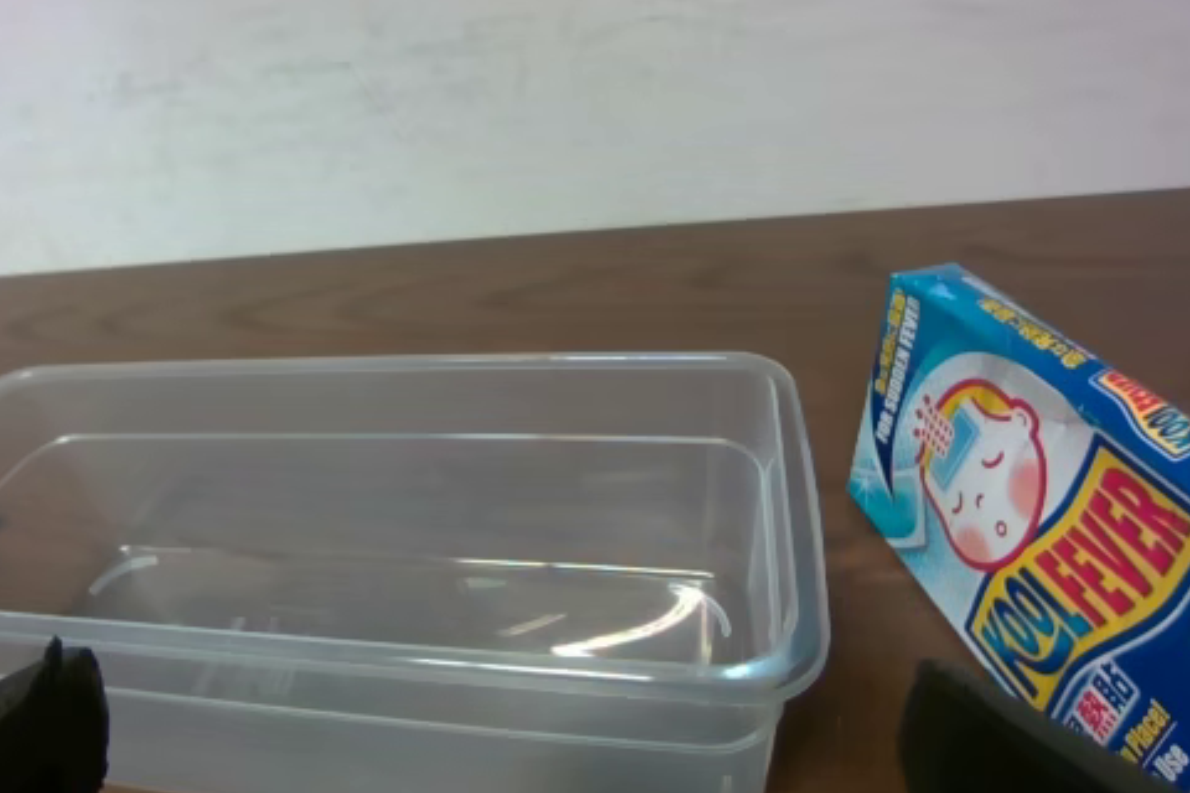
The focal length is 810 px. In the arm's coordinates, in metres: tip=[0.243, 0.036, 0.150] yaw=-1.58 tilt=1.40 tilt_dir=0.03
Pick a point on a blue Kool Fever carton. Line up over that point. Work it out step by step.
Blue Kool Fever carton: pixel (1092, 566)
Going straight down, the gripper lands: below the picture
Offset right in the picture ≈ 0.144 m
Offset up in the picture ≈ 0.101 m
Picture right, in the arm's axes = (cos(yaw), sin(yaw)) = (cos(-1.58), sin(-1.58)) = (-0.009, -1.000)
Picture up, in the arm's axes = (-sin(yaw), cos(yaw)) = (1.000, -0.009)
Move = offset right * picture right + offset up * picture up = 0.144 * (-0.009, -1.000) + 0.101 * (1.000, -0.009) = (0.100, -0.145) m
Goal = tip + move = (0.243, 0.036) + (0.100, -0.145) = (0.343, -0.109) m
Distance to move = sqrt(0.100^2 + (-0.145)^2) = 0.176 m
Lined up to begin with (within 0.02 m)? 0.176 >= 0.02, so no
